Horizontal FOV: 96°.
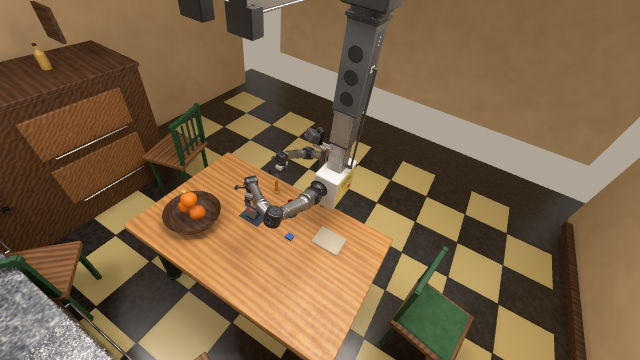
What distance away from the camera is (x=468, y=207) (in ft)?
12.092

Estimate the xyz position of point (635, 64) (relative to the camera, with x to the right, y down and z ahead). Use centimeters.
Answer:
(414.7, -151.8, 377.9)

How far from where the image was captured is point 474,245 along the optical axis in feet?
10.713

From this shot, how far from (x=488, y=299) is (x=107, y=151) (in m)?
3.950

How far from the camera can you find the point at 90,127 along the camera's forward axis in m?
2.515

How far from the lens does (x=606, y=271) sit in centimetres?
270.6

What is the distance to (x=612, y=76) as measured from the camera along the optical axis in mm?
3955

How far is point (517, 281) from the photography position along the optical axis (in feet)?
9.837

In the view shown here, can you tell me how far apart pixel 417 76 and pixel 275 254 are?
4.567 m

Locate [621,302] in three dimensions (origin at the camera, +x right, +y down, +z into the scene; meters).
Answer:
(2.510, 1.020, 2.393)

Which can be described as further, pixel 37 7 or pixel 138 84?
pixel 138 84

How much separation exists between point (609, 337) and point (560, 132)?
3.430 metres

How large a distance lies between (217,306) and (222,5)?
4.035 metres

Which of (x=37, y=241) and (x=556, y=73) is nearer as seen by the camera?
(x=37, y=241)

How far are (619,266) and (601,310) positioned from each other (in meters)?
0.431

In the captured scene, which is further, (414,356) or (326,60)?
(326,60)

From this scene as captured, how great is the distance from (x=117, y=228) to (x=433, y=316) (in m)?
3.017

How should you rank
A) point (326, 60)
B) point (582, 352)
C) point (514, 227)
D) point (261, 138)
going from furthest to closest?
point (326, 60) → point (261, 138) → point (514, 227) → point (582, 352)

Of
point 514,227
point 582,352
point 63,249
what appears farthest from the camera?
point 514,227

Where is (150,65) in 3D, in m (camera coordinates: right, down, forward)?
(-2.144, -1.448, 3.636)

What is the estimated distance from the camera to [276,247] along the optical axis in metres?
2.072

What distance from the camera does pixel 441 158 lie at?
4.370 meters

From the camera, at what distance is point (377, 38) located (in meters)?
1.321
